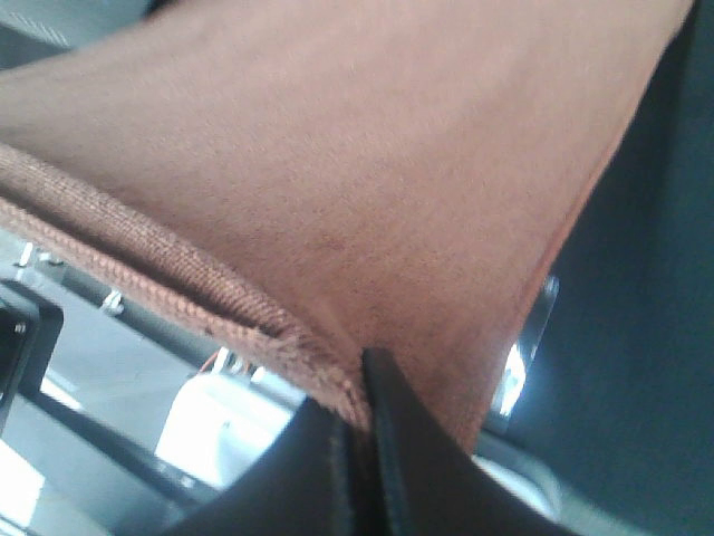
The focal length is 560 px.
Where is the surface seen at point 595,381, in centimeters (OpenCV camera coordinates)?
(15.3, 8.5, 36.2)

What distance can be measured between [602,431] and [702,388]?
0.209ft

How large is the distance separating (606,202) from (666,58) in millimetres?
99

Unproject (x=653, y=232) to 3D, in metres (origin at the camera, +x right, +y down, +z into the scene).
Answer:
(0.187, -0.010, 0.357)

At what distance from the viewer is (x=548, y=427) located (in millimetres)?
371

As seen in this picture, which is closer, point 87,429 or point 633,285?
point 633,285

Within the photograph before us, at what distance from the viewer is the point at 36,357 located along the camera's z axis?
56.4 cm

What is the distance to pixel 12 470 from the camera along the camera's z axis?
1.818 feet

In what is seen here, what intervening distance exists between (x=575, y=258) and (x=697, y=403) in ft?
0.364

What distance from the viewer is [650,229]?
0.358 m

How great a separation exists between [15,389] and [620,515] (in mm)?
545

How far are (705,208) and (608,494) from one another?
18.8cm

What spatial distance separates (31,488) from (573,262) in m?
0.536

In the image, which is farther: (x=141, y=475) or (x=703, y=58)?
(x=141, y=475)

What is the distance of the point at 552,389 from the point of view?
371 mm

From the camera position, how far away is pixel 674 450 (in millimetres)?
343

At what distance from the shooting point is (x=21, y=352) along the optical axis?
56.1cm

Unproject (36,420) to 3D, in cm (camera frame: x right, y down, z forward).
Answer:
(-31.1, 16.6, 54.6)

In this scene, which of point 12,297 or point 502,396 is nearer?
point 502,396

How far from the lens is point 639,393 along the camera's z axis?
1.156 ft

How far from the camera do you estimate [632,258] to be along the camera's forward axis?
1.181 feet
